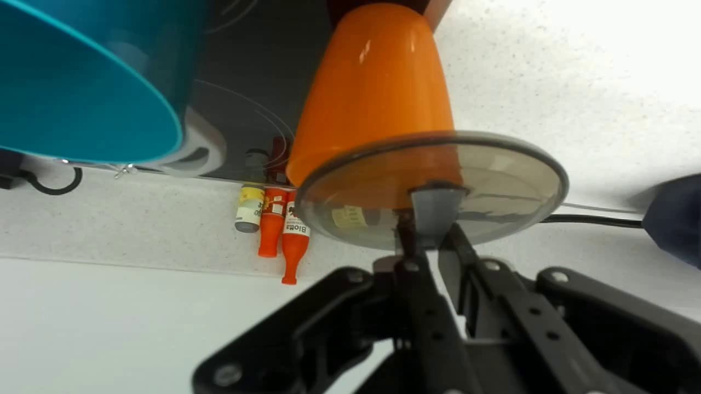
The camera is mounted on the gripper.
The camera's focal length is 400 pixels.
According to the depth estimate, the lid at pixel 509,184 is 5.3 inches from the camera.
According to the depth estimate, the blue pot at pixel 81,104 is 6.8 inches from the camera.
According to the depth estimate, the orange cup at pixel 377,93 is 6.0 inches from the camera.
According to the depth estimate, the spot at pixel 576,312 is 4.4 inches from the camera.
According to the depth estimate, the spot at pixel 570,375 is 2.9 inches from the camera.
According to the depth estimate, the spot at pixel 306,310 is 4.1 inches from the camera.
